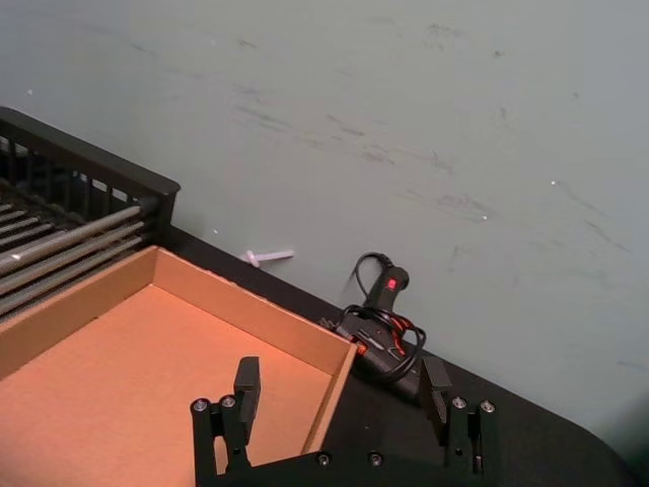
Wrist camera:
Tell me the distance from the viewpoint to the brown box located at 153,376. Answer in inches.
11.3 inches
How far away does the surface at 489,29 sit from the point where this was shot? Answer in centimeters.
32.4 centimeters
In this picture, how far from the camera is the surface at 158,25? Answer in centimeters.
41.1 centimeters
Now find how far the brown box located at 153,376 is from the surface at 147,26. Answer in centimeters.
35.6 centimeters
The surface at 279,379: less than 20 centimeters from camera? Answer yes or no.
No
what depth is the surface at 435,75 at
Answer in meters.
0.347 meters
